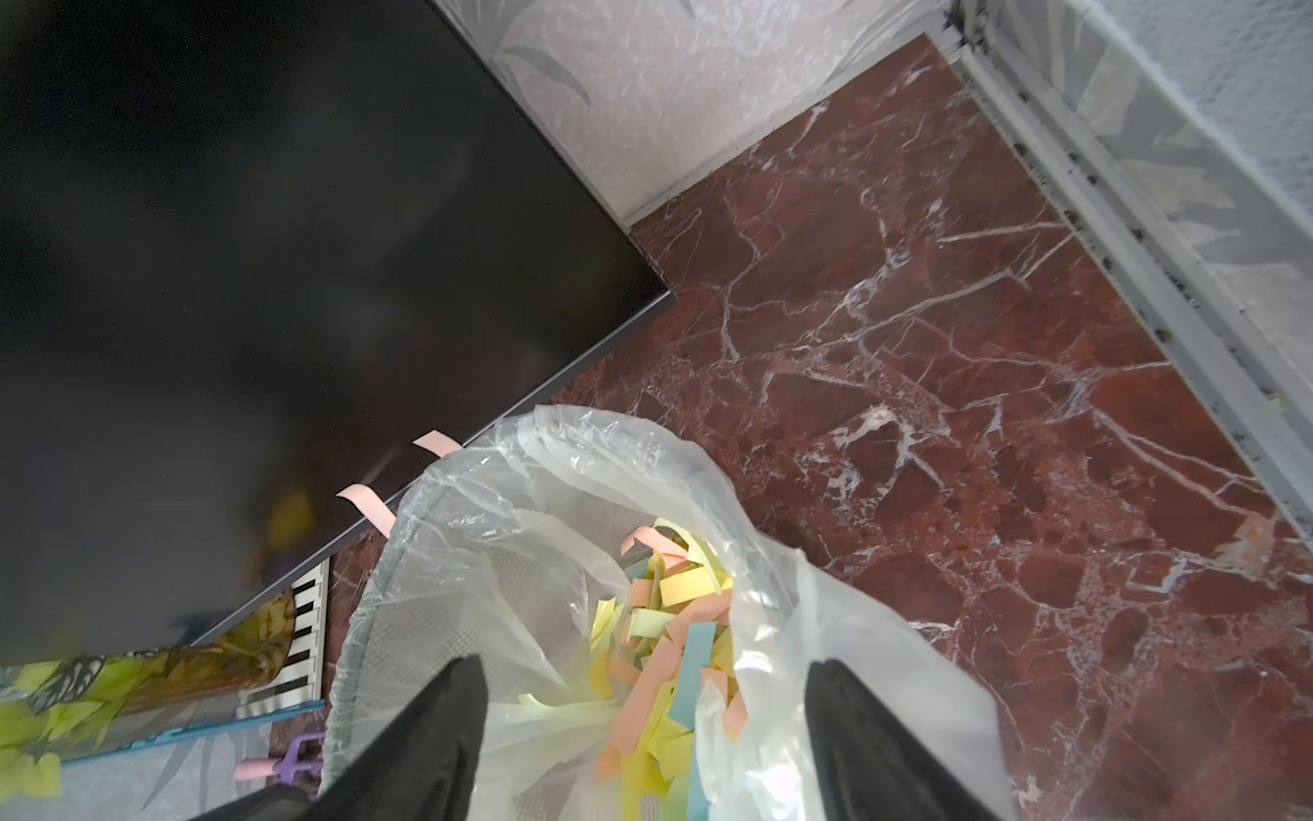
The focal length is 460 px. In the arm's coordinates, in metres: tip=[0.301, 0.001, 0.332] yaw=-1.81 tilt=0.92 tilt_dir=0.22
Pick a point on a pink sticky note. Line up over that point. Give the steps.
Pink sticky note: at (663, 662)
Where the gripper would land: (731, 650)
Offset right in the image ≈ -0.126 m
Offset up in the image ≈ -0.034 m
Image right, in the arm's axes = (cos(yaw), sin(yaw)) = (cos(-1.81), sin(-1.81)) = (-0.237, -0.972)
Image up, in the arm's axes = (-sin(yaw), cos(yaw)) = (0.972, -0.237)
Move = offset right × image right + offset up × image up = -0.126 × (-0.237, -0.972) + (-0.034) × (0.972, -0.237) = (-0.003, 0.131) m
Target = tip + move = (0.301, 0.001) + (-0.003, 0.131) = (0.298, 0.132) m
Distance to move = √((-0.003)² + 0.131²) = 0.131 m
Lined up to begin with (within 0.02 m)? 0.131 ≥ 0.02, so no
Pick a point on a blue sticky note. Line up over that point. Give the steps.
Blue sticky note: at (699, 642)
Where the gripper would land: (731, 650)
Offset right in the image ≈ -0.097 m
Offset up in the image ≈ -0.020 m
Image right, in the arm's axes = (cos(yaw), sin(yaw)) = (cos(-1.81), sin(-1.81)) = (-0.237, -0.972)
Image up, in the arm's axes = (-sin(yaw), cos(yaw)) = (0.972, -0.237)
Move = offset right × image right + offset up × image up = -0.097 × (-0.237, -0.972) + (-0.020) × (0.972, -0.237) = (0.004, 0.099) m
Target = tip + move = (0.301, 0.001) + (0.004, 0.099) = (0.305, 0.100) m
Distance to move = √(0.004² + 0.099²) = 0.099 m
Lined up to begin with (within 0.02 m)? 0.099 ≥ 0.02, so no
